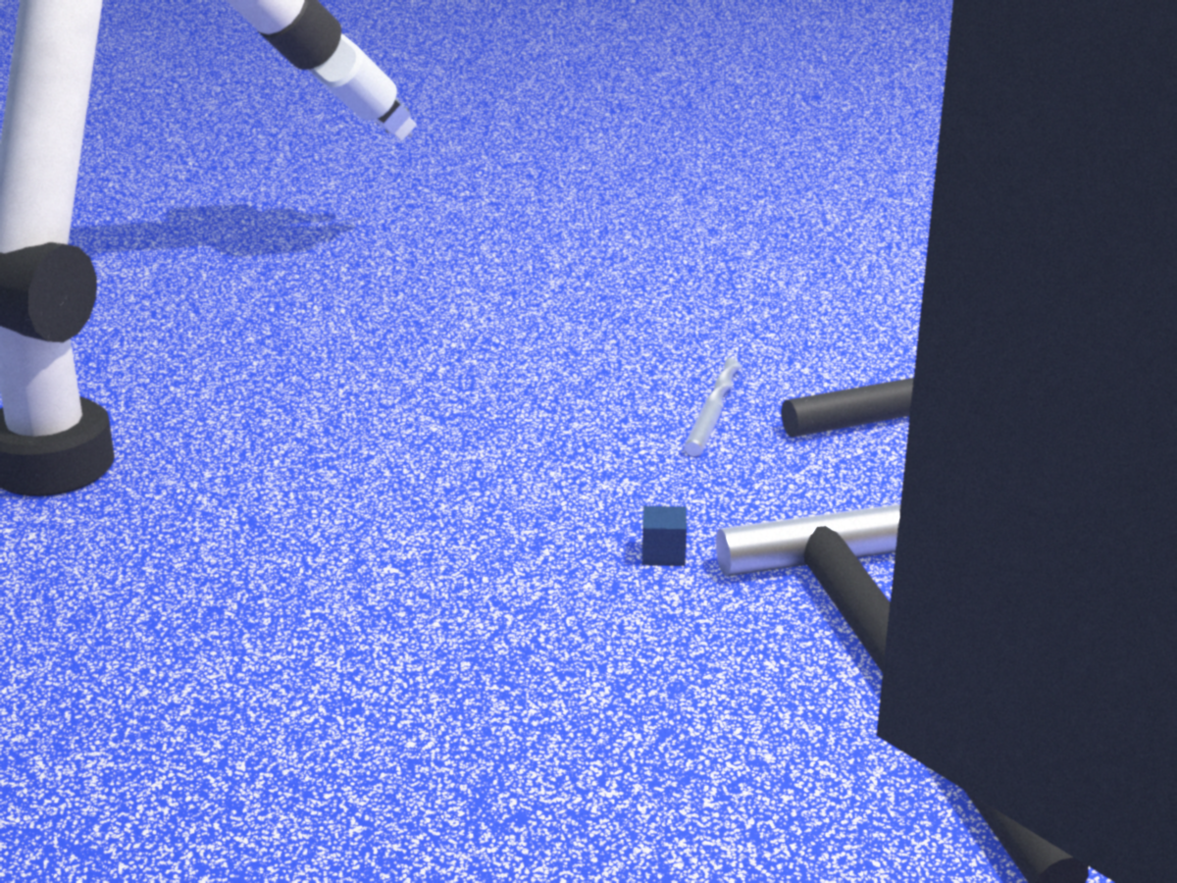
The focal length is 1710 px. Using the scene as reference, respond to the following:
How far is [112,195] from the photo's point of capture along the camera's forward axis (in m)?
1.481

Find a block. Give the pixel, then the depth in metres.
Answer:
(664, 536), 0.949 metres

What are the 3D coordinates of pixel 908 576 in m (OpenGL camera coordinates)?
(0.121, -0.051, -0.642)

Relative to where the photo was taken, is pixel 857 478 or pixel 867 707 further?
pixel 857 478

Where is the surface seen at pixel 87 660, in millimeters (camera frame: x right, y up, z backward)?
(-257, -113, -877)

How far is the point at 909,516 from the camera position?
0.632 meters

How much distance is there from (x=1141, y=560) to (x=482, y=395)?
0.642m

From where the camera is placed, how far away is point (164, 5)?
6.768 feet

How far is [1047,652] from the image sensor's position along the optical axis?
60.1 centimetres

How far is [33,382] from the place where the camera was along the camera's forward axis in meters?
1.002

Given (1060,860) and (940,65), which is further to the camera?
(940,65)

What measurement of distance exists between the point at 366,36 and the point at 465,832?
4.437ft

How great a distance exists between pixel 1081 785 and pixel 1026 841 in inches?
5.06

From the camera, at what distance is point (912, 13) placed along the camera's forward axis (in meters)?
2.043

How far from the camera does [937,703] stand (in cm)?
65.2

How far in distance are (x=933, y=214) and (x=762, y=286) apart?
2.402 ft

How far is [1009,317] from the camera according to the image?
567mm

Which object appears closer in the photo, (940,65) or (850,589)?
(850,589)
